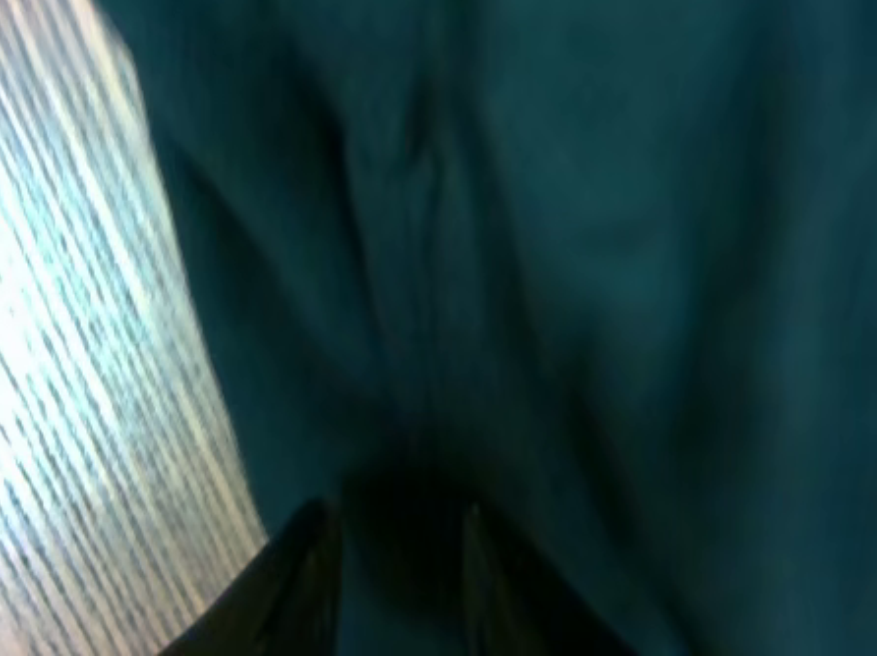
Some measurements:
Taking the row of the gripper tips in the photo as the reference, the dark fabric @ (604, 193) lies above it.
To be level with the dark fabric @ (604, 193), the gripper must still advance 3.5 centimetres.
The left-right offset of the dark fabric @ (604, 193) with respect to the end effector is 3.5 centimetres to the right.
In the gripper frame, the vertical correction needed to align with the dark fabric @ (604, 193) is 4.2 centimetres up.
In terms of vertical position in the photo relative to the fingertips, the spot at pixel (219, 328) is further up.
